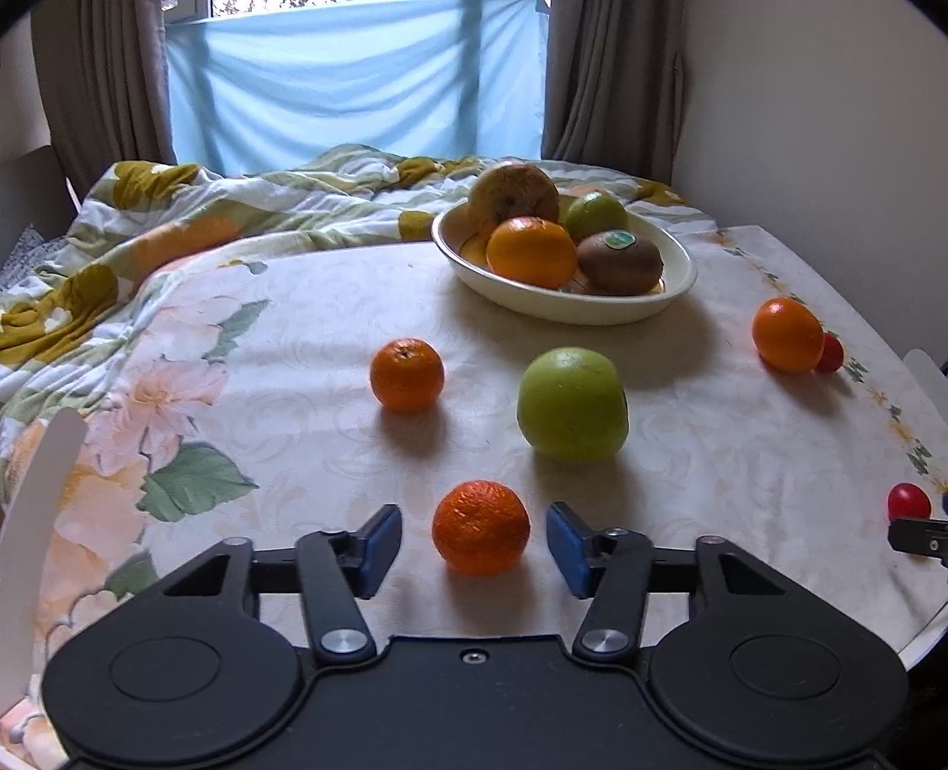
Prompt: If the robot picked up the green apple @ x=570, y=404 and carried it to the cloth @ x=614, y=60, would that object end up farther from the camera or closer to it than where it started?
Response: farther

Prompt: Is the green apple wider than a width of 2 centimeters? (yes/no)
Response: yes

Prompt: To get to the small red fruit @ x=834, y=354 in this view, which way must the green apple slide, left or right?
Response: right

Prompt: Tell me if the small red fruit @ x=834, y=354 is up or down from the cloth @ x=614, y=60 in this photo.
Response: down

